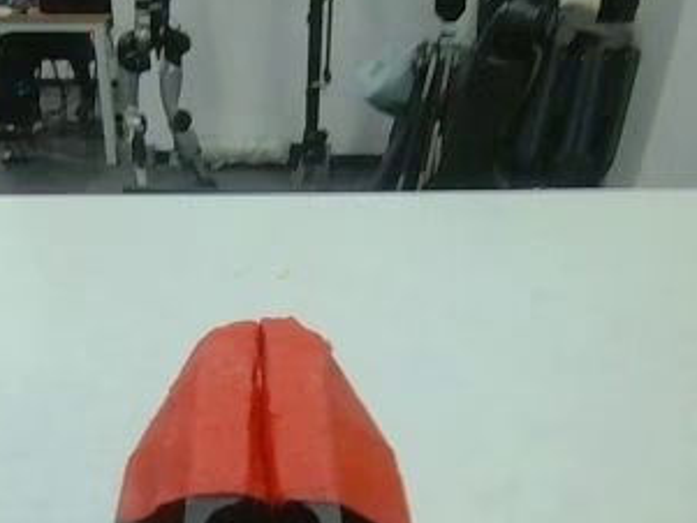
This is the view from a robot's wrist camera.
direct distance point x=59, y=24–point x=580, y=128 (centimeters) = 201
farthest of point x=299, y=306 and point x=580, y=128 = point x=580, y=128
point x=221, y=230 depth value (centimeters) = 55
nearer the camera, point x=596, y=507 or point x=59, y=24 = point x=596, y=507
